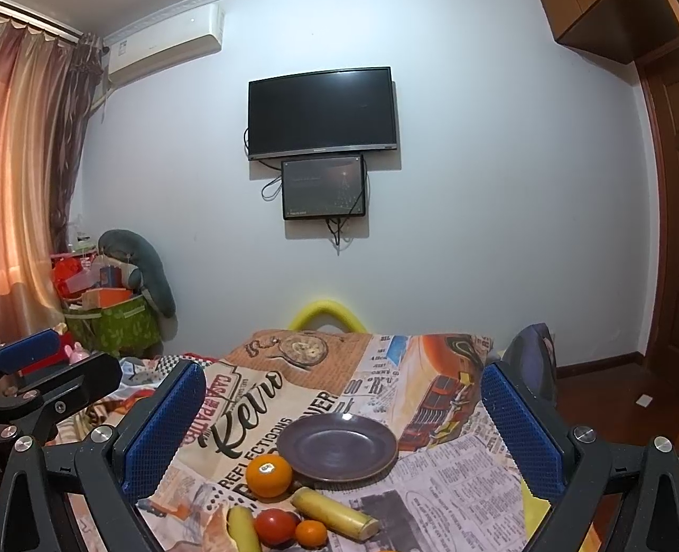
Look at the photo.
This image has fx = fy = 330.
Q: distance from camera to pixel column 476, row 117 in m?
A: 1.41 metres
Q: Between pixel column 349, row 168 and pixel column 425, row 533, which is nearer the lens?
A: pixel column 425, row 533
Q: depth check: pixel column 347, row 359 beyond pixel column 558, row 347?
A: no
